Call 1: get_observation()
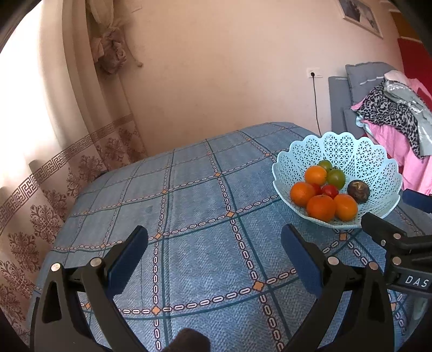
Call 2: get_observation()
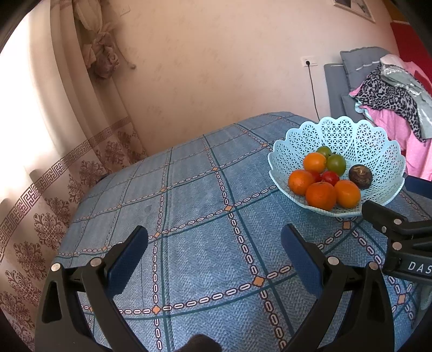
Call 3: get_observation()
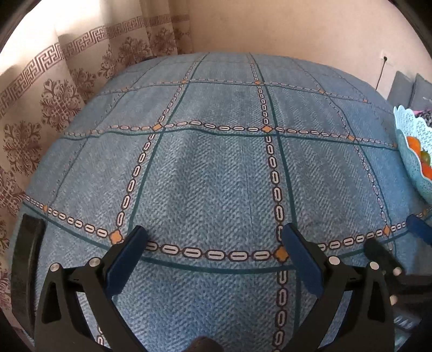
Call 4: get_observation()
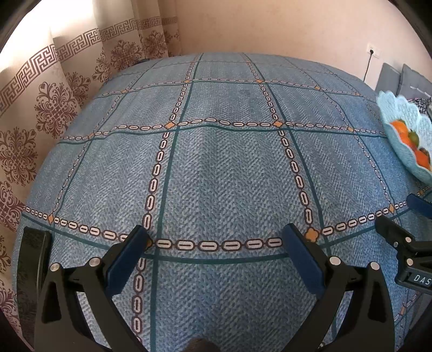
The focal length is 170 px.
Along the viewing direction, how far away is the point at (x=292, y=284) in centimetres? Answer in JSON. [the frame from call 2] {"answer_cm": 13.3}
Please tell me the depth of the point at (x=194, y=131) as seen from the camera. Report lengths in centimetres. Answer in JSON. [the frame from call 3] {"answer_cm": 17.1}
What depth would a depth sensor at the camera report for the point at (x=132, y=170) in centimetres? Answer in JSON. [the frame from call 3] {"answer_cm": 14.7}
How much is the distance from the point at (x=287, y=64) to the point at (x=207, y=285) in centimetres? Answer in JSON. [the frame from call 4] {"answer_cm": 48.5}
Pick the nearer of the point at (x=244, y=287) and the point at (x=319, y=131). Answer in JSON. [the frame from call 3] {"answer": "point at (x=244, y=287)"}
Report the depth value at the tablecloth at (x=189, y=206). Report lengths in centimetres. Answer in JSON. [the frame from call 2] {"answer_cm": 29.4}
